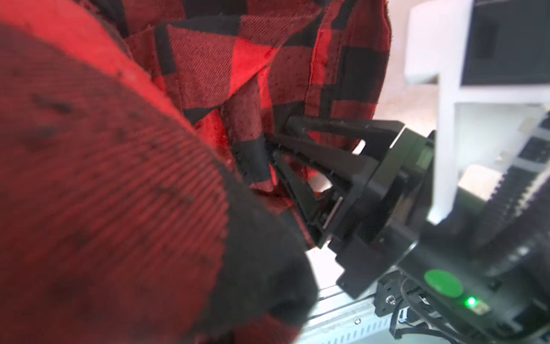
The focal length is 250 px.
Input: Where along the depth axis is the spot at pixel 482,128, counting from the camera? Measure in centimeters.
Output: Around 10.6 cm.
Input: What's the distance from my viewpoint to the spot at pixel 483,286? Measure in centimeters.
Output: Estimated at 12.8 cm.
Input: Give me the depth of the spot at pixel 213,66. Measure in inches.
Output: That's 5.1 in.
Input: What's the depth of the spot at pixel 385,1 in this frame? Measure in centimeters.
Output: 16.9 cm from the camera.
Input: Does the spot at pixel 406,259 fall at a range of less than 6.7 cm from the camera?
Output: No.
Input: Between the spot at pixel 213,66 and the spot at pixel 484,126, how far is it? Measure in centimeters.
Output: They're about 12.0 cm apart.
